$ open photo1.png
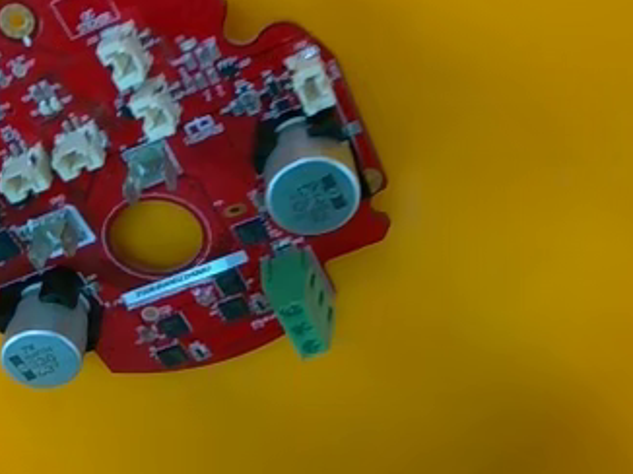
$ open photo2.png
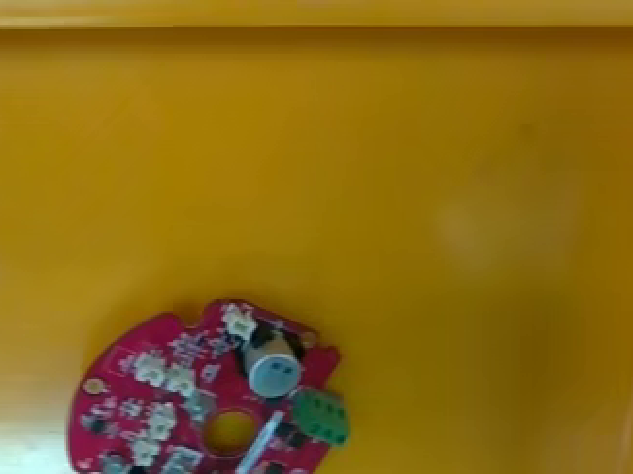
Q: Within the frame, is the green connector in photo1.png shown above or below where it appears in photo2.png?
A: Above
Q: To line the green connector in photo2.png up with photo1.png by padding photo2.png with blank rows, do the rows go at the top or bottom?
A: Bottom
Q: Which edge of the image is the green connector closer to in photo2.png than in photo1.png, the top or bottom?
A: Bottom
